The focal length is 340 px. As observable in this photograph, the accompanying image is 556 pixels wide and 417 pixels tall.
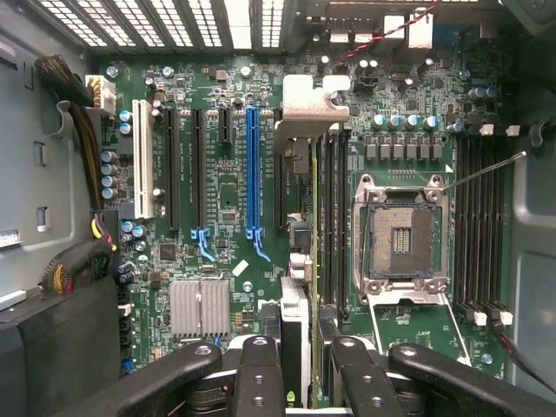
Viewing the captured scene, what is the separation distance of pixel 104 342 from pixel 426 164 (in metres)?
0.265

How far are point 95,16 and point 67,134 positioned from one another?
0.073 m

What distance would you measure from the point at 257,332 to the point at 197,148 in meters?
0.150

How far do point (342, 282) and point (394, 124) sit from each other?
127 mm

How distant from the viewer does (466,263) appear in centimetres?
27.1

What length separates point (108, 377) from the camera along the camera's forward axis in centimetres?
22.7

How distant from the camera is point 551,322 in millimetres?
239

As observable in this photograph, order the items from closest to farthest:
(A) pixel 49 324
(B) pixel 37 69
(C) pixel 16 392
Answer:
(C) pixel 16 392 → (A) pixel 49 324 → (B) pixel 37 69

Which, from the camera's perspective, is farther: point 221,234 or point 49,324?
point 221,234

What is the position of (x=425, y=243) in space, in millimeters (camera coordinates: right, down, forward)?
(117, 24, 269)

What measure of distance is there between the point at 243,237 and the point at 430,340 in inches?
6.82

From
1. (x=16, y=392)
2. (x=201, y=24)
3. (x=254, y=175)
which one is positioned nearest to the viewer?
(x=16, y=392)

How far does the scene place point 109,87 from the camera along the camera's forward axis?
245 mm

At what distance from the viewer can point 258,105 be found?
261 millimetres

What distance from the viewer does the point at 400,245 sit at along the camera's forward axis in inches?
10.57

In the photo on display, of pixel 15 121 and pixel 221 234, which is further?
pixel 221 234

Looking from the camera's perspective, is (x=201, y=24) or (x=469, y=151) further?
(x=469, y=151)

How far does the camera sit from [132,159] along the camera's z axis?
259mm

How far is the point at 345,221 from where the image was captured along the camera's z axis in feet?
0.864

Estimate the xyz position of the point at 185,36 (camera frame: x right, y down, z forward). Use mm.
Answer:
(-61, -118, 227)

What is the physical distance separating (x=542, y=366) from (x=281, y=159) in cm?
24.4

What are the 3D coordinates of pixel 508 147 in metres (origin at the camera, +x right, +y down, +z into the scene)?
(0.184, -0.052, 0.268)

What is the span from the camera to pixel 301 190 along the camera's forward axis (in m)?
0.262
